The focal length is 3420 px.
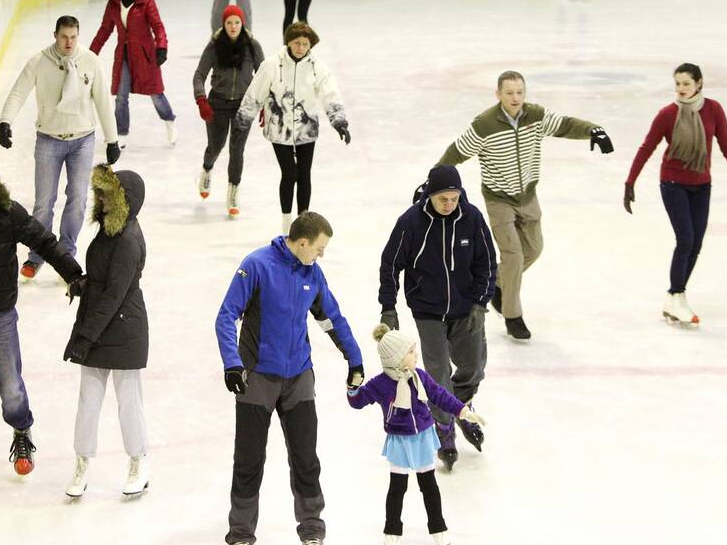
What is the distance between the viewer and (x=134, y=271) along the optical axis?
44.7 ft

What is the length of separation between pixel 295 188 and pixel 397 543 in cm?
1250

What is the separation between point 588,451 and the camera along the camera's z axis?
15.1 metres

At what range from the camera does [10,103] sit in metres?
19.0

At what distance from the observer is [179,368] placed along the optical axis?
1727cm

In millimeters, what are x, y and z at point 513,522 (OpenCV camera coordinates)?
(597, 995, 13637)

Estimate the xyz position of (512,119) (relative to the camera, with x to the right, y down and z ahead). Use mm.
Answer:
(757, -778, 17399)

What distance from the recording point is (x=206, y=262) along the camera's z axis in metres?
21.2

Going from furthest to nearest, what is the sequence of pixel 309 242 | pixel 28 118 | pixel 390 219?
pixel 28 118 > pixel 390 219 > pixel 309 242

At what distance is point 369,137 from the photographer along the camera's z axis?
1118 inches

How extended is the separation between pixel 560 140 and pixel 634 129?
82 cm

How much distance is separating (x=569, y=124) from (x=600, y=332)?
1514 millimetres

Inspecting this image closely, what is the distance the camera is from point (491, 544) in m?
13.2

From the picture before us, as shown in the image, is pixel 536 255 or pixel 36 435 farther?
pixel 536 255

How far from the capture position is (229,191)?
23.3 metres

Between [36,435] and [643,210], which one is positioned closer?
[36,435]

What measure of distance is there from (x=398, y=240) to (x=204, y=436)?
63.1 inches

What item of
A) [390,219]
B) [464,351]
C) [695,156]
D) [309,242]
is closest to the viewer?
[309,242]

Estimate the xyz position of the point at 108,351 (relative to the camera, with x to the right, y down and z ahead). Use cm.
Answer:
(-102, 32, 1370)

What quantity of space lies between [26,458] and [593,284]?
22.1 feet

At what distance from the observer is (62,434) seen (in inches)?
610

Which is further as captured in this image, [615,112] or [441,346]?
[615,112]

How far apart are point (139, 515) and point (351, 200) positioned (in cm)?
1076
